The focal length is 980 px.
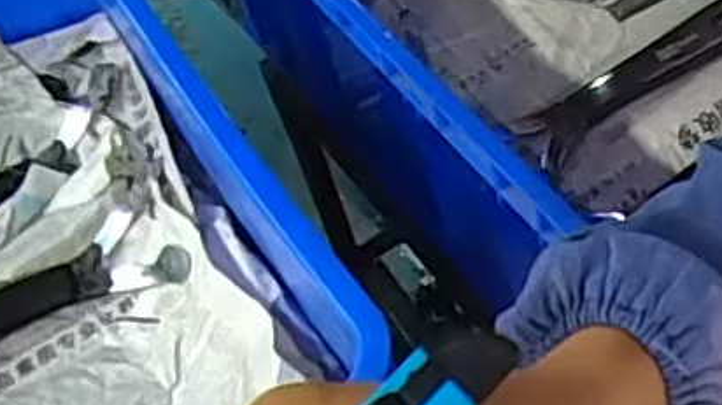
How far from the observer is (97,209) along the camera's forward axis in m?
0.68

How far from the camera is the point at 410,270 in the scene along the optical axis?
1100 mm

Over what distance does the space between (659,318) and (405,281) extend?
2.785 ft

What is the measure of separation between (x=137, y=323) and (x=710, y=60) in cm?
39.0

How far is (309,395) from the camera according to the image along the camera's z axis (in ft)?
0.75

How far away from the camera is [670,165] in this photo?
0.57 metres

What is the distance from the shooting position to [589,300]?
0.27m

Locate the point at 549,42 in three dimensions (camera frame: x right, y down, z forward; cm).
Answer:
(12.6, -10.6, 64.3)

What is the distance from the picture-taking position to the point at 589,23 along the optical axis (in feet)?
2.10

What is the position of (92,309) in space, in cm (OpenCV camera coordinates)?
(-15.7, 6.2, 65.5)

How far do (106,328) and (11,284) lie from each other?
0.07 meters

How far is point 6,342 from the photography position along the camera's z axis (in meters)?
0.65

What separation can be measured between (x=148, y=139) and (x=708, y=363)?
49.5 centimetres

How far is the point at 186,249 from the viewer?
623 mm

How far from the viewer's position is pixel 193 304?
0.61 meters

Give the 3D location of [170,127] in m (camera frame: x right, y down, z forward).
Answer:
(-0.114, -0.049, 0.649)
